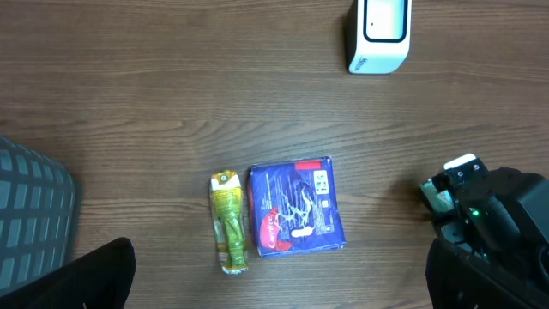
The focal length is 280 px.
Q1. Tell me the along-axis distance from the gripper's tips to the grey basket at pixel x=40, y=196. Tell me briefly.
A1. Still 189 mm.

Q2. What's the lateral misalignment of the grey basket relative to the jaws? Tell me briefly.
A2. Looks like 267 mm left.

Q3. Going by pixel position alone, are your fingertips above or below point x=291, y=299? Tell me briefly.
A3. In the picture, the fingertips are above point x=291, y=299.

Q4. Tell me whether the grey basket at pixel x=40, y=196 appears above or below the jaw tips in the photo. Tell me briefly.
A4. The grey basket at pixel x=40, y=196 appears above the jaw tips in the photo.

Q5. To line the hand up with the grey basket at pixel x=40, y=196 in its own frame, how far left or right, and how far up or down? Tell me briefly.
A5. The gripper should go 267 mm left and 108 mm down.

